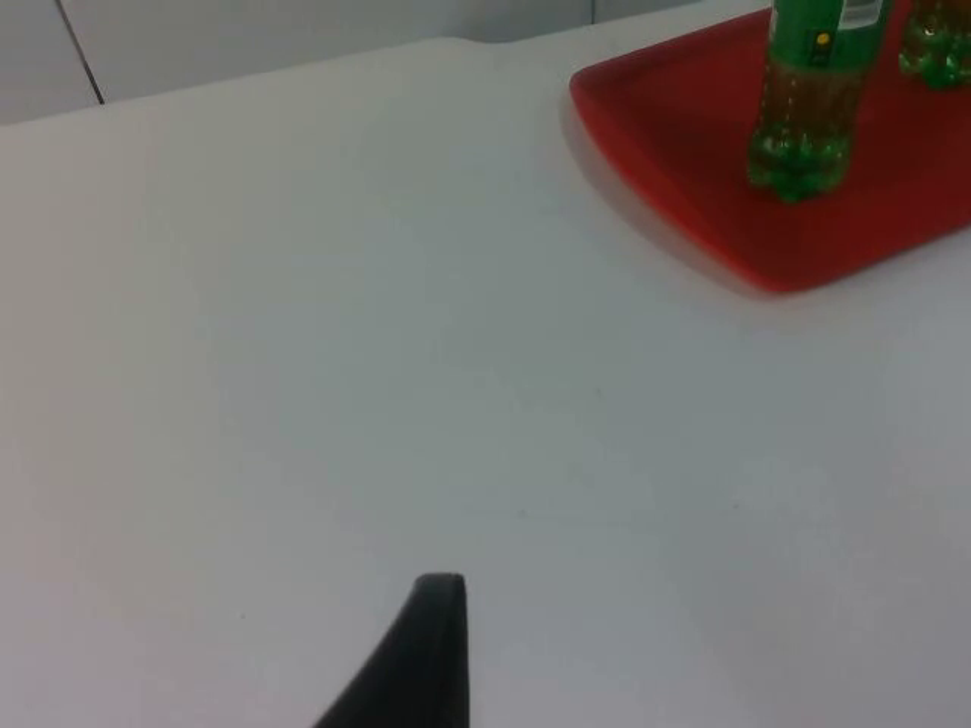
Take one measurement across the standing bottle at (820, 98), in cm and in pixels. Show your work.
Real span ≈ 5.3 cm
Edges: (763, 89), (857, 104)
Span in pixels = sqrt((857 - 763)^2 + (104 - 89)^2) = 95 px
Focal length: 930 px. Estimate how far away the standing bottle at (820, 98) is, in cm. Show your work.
Depth = focal length * real span / span in pixels = 930 * 5.3 / 95 = 51.9 cm
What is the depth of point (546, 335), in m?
0.53
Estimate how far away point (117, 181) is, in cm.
64.2
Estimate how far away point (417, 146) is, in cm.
65.2
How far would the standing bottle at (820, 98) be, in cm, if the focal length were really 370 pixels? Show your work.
Depth = focal length * real span / span in pixels = 370 * 5.3 / 95 = 20.6 cm
